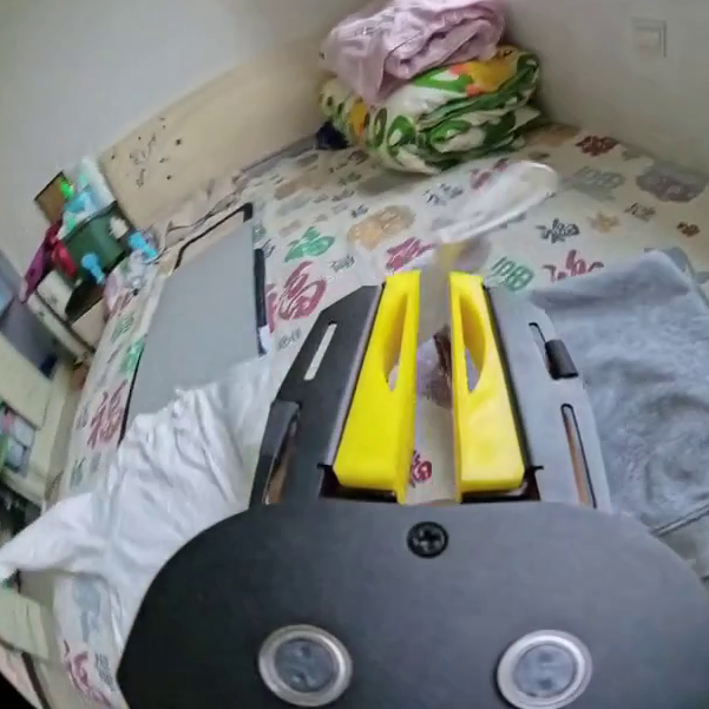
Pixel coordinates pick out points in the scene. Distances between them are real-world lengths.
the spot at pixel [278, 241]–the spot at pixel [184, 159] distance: 166 cm
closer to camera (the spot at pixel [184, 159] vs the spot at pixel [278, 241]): the spot at pixel [278, 241]
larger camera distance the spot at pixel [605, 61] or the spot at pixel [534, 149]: the spot at pixel [534, 149]
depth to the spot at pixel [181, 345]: 118 cm
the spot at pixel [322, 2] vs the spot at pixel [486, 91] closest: the spot at pixel [486, 91]
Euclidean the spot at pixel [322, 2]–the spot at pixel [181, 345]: 249 cm
